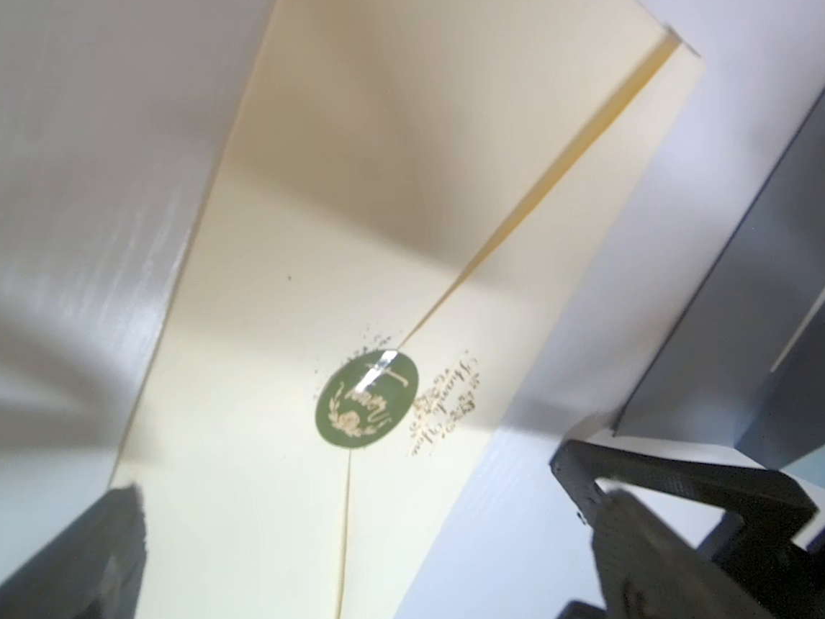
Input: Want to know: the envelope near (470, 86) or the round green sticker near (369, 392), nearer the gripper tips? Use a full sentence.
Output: Among the envelope near (470, 86) and the round green sticker near (369, 392), the end effector's fingertips are closer to the round green sticker.
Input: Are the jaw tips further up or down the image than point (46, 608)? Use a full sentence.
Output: The jaw tips are further up in the image.
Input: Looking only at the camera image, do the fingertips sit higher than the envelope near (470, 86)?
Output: No.
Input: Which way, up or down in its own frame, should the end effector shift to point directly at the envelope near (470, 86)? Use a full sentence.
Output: To aim directly at the envelope near (470, 86), the end effector must shift, in its own frame, up.
